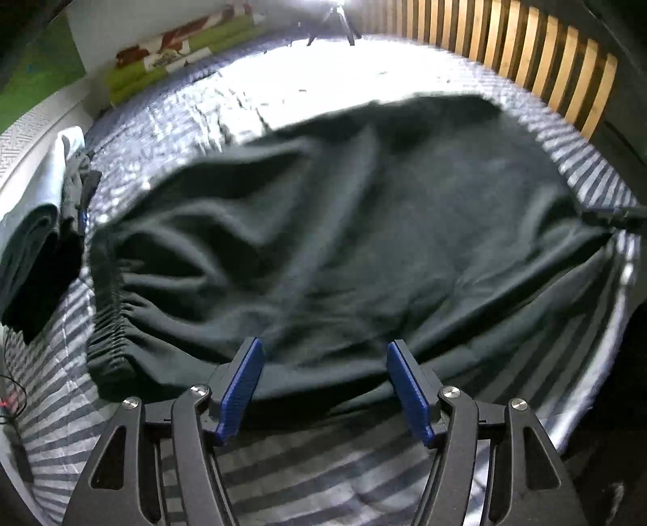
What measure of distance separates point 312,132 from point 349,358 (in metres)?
0.185

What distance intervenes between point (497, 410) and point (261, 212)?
0.184 metres

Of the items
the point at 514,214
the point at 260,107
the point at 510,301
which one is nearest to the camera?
the point at 510,301

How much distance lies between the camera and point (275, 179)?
18.6cm

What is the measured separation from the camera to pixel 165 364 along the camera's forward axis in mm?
132

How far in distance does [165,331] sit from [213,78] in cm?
63.0

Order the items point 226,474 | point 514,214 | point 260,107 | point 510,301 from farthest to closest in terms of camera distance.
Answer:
point 260,107 > point 514,214 > point 510,301 > point 226,474

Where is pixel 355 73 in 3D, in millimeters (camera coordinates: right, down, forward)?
(50, -343, 324)

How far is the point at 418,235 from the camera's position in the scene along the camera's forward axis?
164 millimetres

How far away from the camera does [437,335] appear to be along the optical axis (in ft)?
0.428

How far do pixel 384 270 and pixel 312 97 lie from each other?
277mm

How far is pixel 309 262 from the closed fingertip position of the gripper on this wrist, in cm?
5.1

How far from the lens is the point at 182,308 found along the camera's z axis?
154mm

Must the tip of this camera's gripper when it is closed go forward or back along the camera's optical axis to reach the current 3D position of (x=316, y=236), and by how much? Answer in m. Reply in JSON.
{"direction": "forward", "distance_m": 0.036}

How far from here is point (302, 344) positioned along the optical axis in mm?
140

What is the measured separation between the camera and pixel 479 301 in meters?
0.134

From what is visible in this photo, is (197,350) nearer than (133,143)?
Yes

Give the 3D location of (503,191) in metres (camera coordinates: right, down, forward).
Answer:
(0.165, -0.075, 0.180)

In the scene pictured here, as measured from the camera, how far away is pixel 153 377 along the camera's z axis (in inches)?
4.92

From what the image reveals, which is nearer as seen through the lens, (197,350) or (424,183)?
(197,350)

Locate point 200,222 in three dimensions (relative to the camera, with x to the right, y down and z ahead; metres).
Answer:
(-0.100, -0.040, 0.177)

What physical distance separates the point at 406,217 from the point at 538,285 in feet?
0.390

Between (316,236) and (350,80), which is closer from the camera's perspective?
(316,236)

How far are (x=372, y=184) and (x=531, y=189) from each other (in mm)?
174

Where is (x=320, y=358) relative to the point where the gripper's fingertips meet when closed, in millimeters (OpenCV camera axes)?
(-3, 13, 4)

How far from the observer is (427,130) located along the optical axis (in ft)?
0.670

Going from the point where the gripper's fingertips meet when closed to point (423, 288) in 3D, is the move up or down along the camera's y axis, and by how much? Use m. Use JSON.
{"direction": "up", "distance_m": 0.025}
